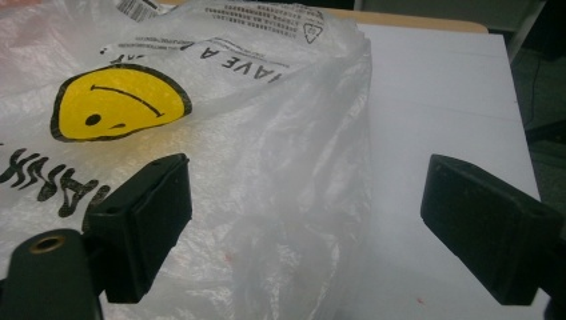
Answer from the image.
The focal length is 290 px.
How far from the spot at (158, 18) is the spot at (142, 202), in mm? Format: JSON
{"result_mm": 272}
Give me the depth of the spot at (533, 286). (Unit: mm) Format: JSON
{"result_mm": 64}
Guess how far the spot at (142, 202) is from the lens. (Unit: mm) Format: JSON
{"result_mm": 71}
